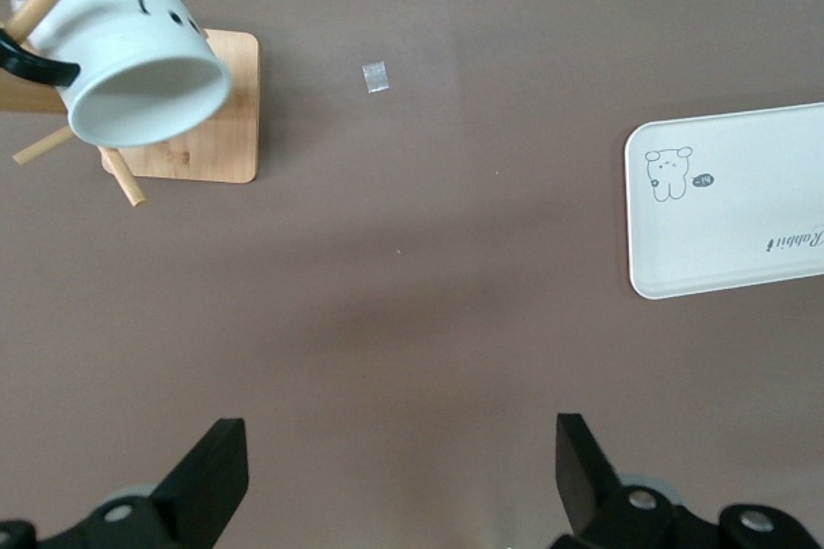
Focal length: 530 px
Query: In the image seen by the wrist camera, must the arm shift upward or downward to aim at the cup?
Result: Head up to aim at the cup.
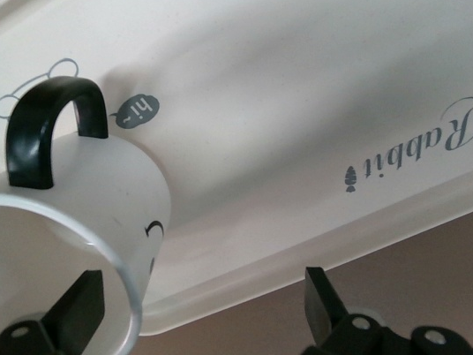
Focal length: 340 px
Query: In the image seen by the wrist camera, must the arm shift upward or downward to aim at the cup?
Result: Head up to aim at the cup.
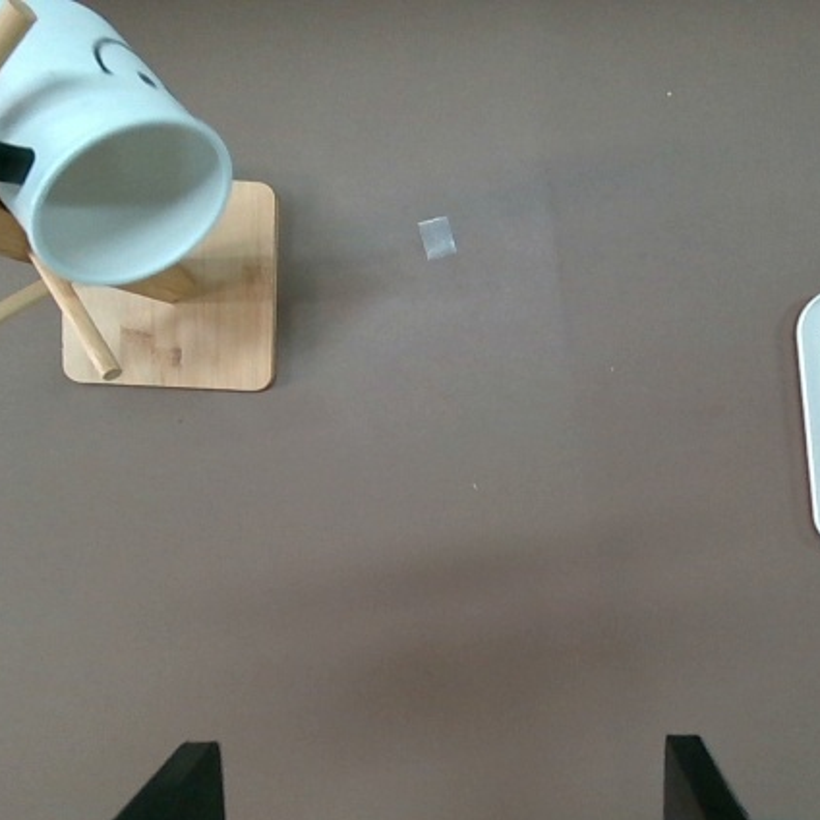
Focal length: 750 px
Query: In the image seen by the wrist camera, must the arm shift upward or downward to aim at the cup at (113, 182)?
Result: Head up to aim at the cup.
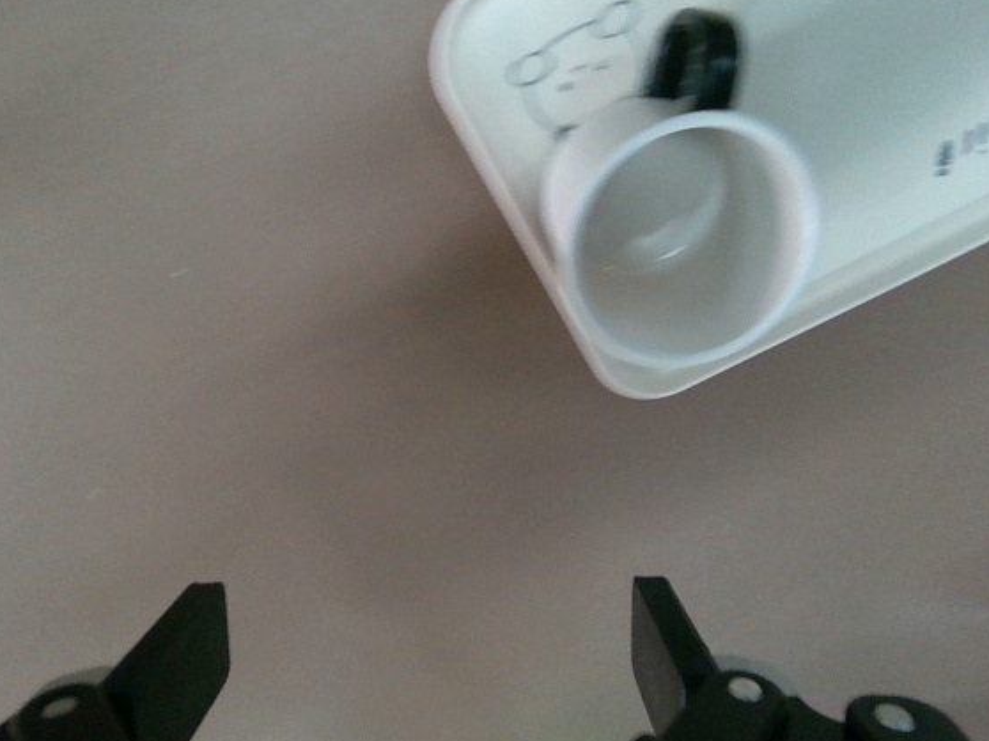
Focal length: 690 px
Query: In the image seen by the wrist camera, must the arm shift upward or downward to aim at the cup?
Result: Head up to aim at the cup.
